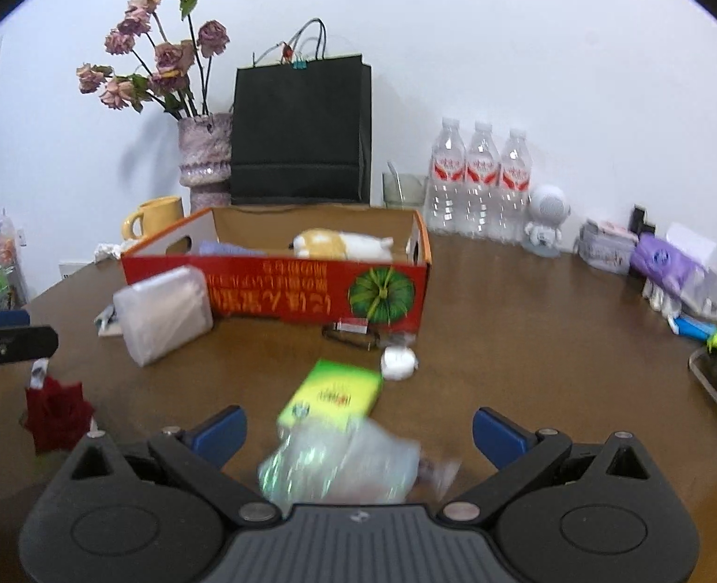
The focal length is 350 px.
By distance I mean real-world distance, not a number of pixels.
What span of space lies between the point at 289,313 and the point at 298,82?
0.443 metres

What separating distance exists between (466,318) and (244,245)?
365mm

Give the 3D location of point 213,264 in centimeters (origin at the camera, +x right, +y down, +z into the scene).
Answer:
(-13.6, -2.7, 30.7)

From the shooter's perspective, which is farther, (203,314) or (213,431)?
(203,314)

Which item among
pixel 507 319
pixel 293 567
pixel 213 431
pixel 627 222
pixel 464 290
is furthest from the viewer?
pixel 627 222

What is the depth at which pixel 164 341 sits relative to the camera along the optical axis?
269mm

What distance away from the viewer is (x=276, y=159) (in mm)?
588

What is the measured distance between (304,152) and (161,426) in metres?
0.502

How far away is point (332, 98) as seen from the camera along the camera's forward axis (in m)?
0.522

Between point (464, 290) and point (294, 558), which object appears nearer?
point (294, 558)

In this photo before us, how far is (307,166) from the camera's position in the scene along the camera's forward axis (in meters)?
0.580

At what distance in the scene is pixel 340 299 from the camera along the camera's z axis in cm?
31.2

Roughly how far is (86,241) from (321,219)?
97.6 cm

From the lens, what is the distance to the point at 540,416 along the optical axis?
0.223m

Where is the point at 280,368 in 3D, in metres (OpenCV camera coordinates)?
(-0.063, 0.061, 0.271)

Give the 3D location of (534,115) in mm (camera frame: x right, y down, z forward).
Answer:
(334, -348, 547)

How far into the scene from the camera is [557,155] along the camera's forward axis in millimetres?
567

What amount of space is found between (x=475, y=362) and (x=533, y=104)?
547 mm

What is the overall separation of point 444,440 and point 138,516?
0.199 m

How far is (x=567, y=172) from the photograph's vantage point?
0.575 m

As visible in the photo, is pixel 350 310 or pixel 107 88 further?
pixel 107 88

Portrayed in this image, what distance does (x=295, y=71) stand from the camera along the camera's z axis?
0.523 meters

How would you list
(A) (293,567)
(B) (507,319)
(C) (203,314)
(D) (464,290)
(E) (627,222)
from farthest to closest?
(E) (627,222), (D) (464,290), (B) (507,319), (C) (203,314), (A) (293,567)
